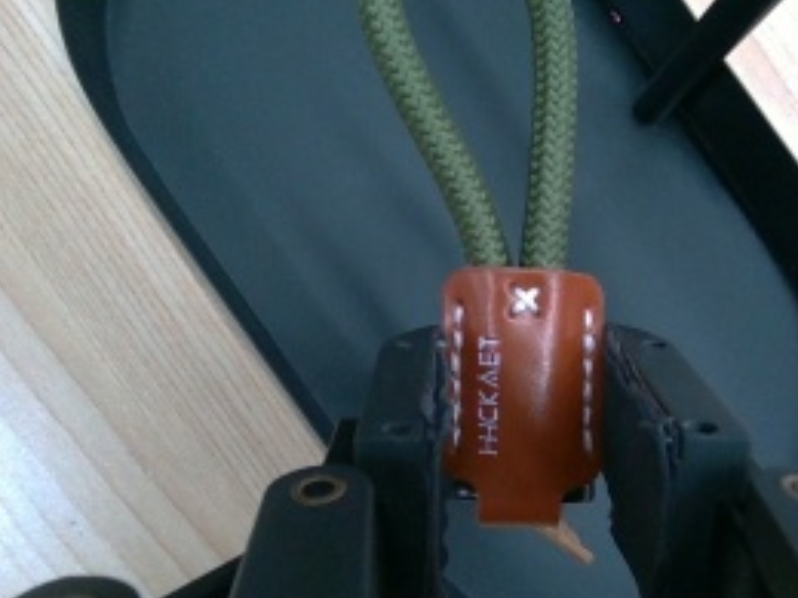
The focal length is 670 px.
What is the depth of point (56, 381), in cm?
19.4
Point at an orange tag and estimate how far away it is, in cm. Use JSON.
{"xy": [523, 314], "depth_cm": 9.4}
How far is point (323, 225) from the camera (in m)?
0.205
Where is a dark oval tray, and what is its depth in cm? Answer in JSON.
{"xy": [228, 78], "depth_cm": 20.5}
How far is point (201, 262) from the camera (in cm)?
20.1
